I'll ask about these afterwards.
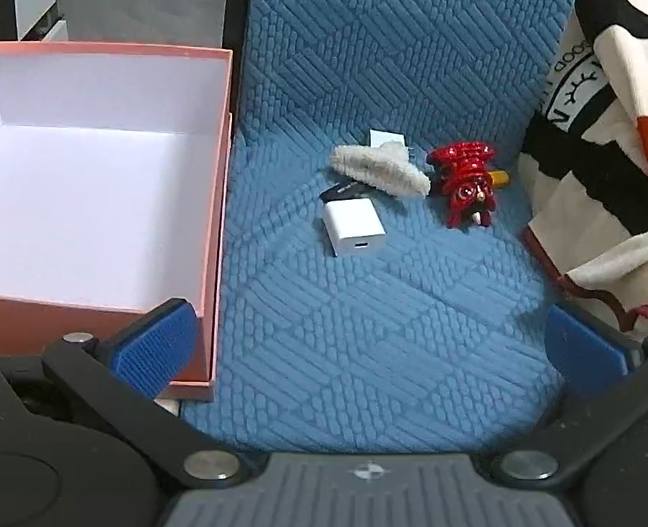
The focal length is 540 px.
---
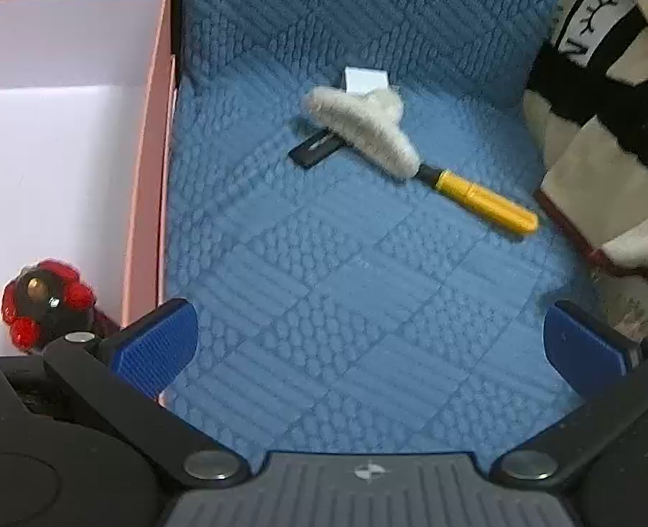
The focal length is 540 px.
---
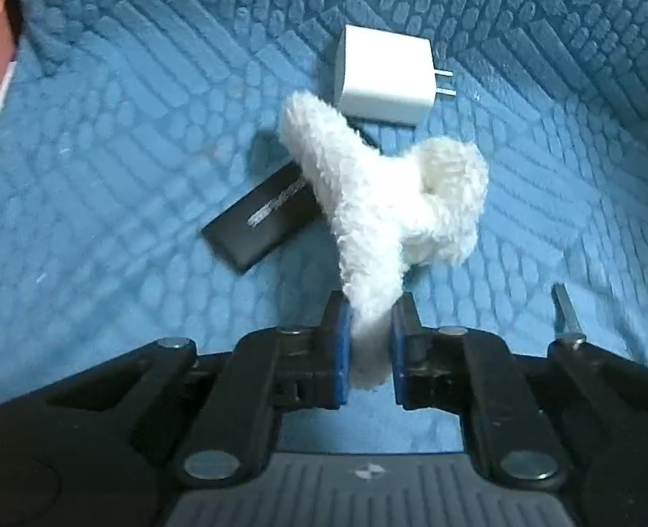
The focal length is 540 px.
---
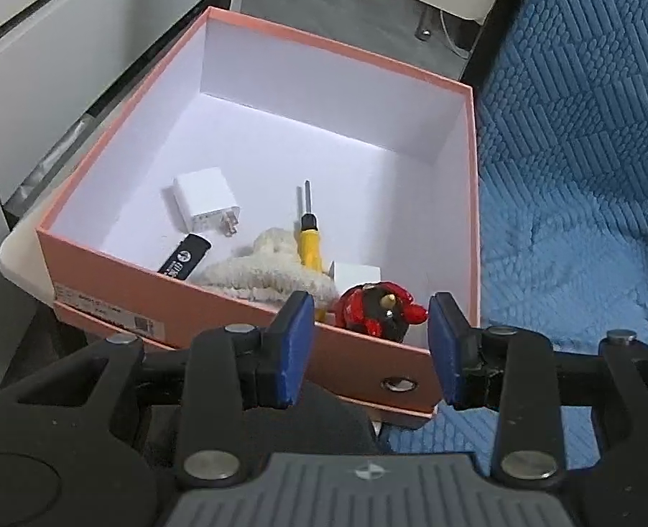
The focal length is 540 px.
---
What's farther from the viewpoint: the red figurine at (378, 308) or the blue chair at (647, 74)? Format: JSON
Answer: {"estimate": "blue chair"}
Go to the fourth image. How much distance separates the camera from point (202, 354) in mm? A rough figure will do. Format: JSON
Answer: {"estimate_mm": 96}
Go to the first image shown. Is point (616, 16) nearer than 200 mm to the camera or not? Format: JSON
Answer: {"estimate": false}
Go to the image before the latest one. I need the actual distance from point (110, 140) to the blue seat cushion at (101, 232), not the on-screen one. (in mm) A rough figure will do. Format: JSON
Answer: {"estimate_mm": 43}
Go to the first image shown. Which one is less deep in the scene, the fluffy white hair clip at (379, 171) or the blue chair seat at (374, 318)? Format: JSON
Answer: {"estimate": "blue chair seat"}
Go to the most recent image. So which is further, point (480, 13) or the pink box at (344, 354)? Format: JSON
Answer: {"estimate": "point (480, 13)"}
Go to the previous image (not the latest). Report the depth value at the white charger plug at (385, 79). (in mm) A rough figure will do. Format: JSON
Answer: {"estimate_mm": 223}
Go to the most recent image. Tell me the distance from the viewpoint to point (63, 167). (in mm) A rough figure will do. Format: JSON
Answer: {"estimate_mm": 689}
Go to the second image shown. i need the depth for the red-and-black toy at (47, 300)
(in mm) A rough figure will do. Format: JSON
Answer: {"estimate_mm": 262}
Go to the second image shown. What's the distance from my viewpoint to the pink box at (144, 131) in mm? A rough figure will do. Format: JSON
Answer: {"estimate_mm": 295}
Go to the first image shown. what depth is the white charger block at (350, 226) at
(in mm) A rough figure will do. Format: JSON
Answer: {"estimate_mm": 525}
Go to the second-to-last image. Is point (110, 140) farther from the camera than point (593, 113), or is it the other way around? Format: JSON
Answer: {"estimate": "point (593, 113)"}
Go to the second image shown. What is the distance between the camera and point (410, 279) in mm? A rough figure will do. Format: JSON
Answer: {"estimate_mm": 408}
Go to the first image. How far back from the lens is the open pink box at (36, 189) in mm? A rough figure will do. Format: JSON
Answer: {"estimate_mm": 526}
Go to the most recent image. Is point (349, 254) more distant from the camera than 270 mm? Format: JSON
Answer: {"estimate": true}
